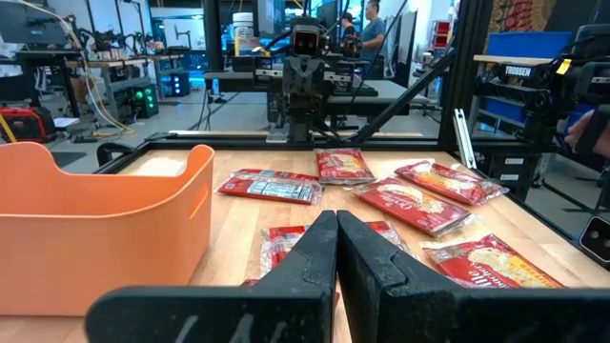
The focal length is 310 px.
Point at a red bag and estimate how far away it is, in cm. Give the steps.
Pixel: (431, 214)
Opposite edges: (365, 185), (459, 227)
Apparent size = √((459 - 365)² + (227 - 185)²) = 103 px
Actual size ≈ 16.1 cm
Depth = focal length × actual size / apparent size = 310 × 16.1 / 103 = 48.5 cm
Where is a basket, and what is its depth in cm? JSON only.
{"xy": [105, 232], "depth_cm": 22.3}
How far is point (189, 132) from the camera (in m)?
0.822
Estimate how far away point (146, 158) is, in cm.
68.4
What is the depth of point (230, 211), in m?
0.471
